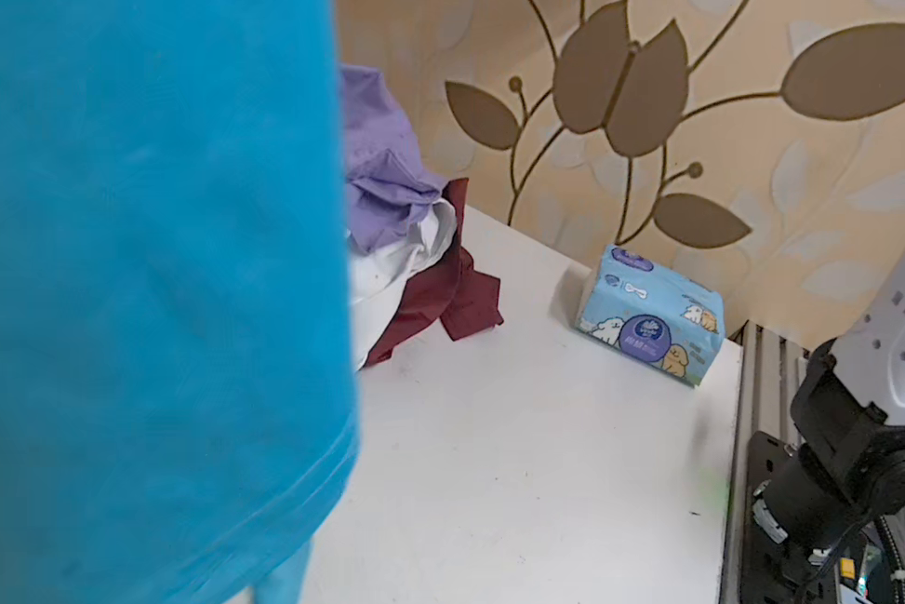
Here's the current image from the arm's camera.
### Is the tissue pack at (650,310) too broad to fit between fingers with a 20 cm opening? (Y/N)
N

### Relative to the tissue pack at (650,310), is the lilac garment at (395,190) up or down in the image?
up

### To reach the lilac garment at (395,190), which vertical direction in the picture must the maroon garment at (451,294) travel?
up

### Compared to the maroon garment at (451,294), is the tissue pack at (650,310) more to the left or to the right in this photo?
right

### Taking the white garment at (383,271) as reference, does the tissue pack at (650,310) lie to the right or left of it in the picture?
right

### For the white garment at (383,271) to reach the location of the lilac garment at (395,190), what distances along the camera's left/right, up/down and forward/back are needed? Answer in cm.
0.9 cm right / 6.0 cm up / 0.5 cm forward

